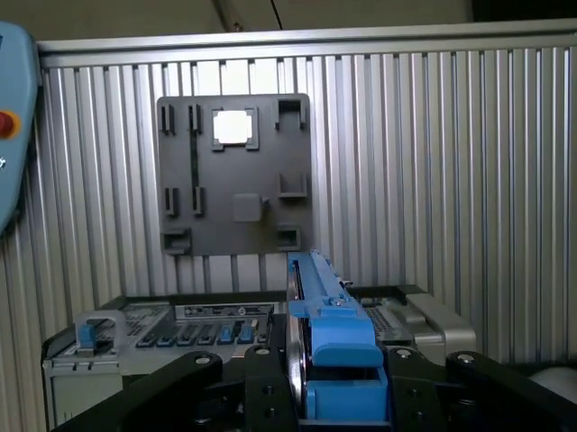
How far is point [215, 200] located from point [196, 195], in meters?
0.028 m.
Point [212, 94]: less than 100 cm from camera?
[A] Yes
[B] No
[A] Yes
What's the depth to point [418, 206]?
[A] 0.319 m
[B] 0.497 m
[B] 0.497 m
